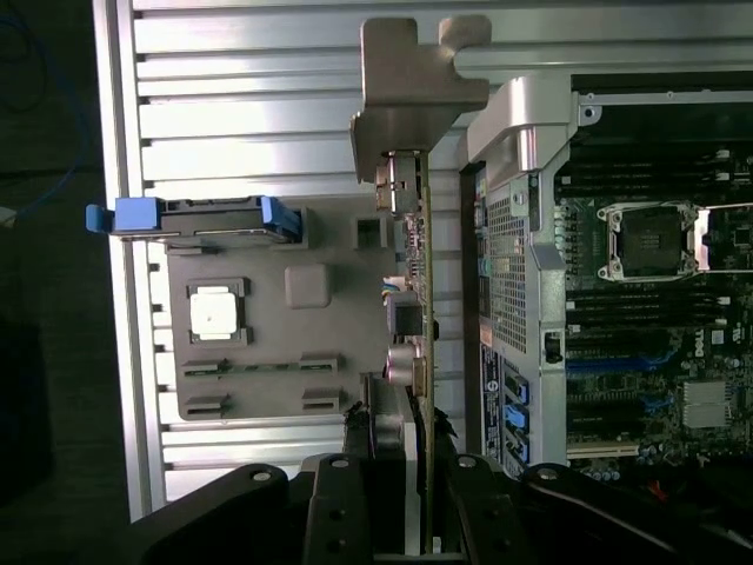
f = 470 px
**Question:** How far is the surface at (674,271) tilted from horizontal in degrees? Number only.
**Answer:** 5

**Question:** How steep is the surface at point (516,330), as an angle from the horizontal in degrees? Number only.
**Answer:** 90

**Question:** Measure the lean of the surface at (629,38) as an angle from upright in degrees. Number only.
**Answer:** 90

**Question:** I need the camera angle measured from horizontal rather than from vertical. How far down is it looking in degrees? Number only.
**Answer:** 88

